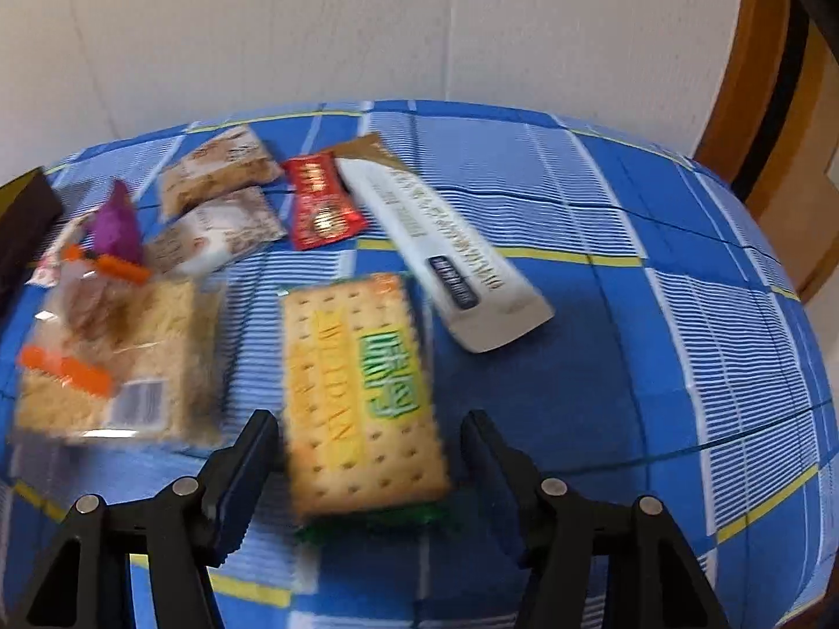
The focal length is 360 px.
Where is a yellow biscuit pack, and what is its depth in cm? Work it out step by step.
Position in the image: (358, 391)
Opposite edges: (284, 405), (429, 384)
Apparent size = √((429 - 284)² + (405 - 384)²) = 147 px
True size ≈ 4.8 cm
Distance = focal length × true size / apparent size = 360 × 4.8 / 147 = 11.8 cm
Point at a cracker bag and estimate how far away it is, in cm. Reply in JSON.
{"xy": [115, 356], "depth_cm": 11.0}
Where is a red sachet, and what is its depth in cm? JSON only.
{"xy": [321, 202], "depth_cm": 17.5}
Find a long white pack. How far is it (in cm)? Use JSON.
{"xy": [445, 251], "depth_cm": 15.7}
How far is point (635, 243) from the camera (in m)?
0.170
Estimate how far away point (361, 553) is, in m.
0.098
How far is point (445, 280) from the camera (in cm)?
14.8
